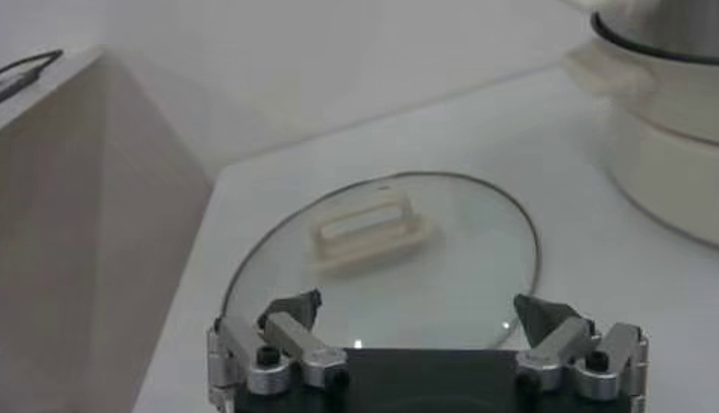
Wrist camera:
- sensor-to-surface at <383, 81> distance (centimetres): 68.1
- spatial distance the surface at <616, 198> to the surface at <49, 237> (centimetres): 79.0
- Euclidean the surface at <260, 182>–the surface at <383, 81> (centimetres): 21.5
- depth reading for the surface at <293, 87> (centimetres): 68.2
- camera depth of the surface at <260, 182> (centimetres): 64.8
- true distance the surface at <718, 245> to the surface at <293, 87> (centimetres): 52.4
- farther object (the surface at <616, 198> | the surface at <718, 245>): surface at <616, 198>
